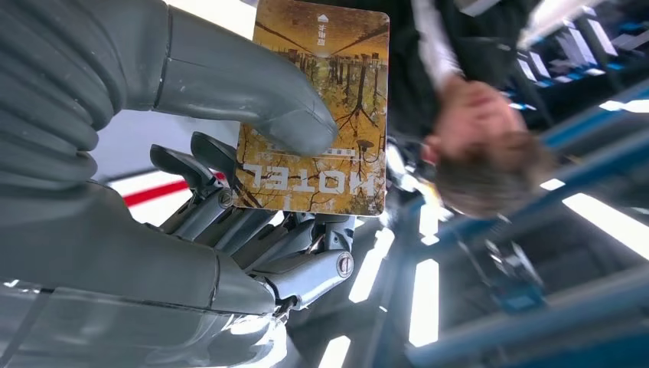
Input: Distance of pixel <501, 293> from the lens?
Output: 200.3 cm
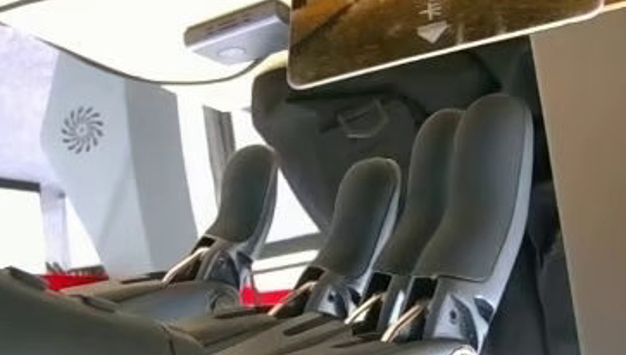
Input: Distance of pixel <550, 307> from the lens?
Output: 57.0 cm
